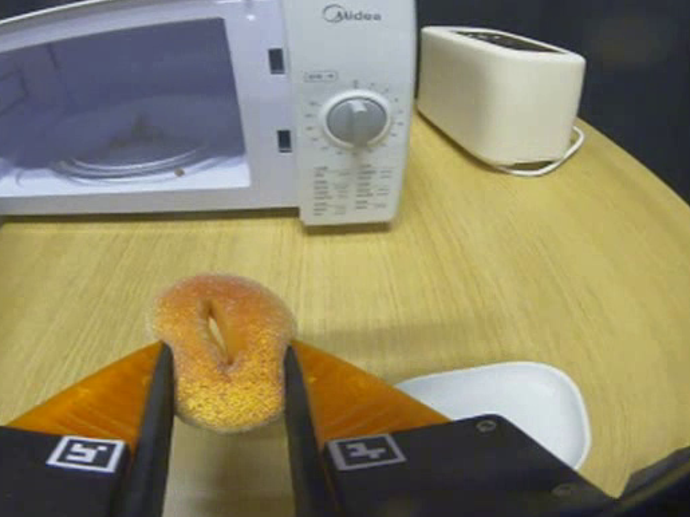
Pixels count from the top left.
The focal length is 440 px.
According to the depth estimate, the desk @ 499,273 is 33 centimetres from the camera.
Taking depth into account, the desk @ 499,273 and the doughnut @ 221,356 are 25 centimetres apart.
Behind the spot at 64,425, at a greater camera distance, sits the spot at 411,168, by 38 centimetres.
